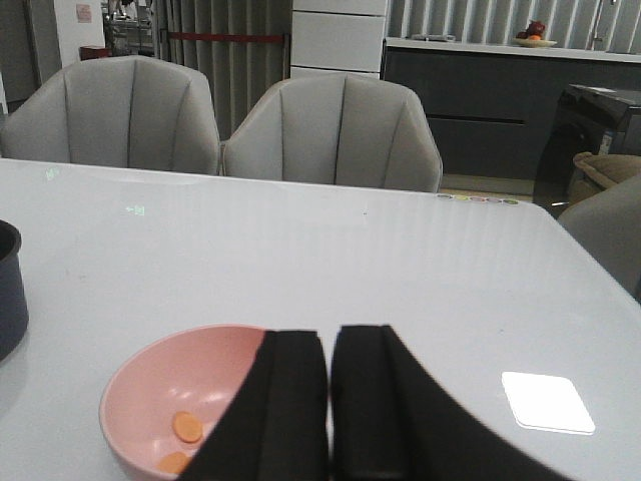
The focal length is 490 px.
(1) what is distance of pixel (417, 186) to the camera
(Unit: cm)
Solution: 102.9 centimeters
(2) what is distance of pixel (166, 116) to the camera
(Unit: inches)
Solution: 45.3 inches
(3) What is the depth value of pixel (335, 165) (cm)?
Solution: 116.2 centimeters
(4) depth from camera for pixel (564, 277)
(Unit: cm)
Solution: 60.5 centimeters
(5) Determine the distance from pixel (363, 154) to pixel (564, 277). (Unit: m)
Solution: 0.601 meters
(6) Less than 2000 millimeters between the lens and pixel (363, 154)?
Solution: yes
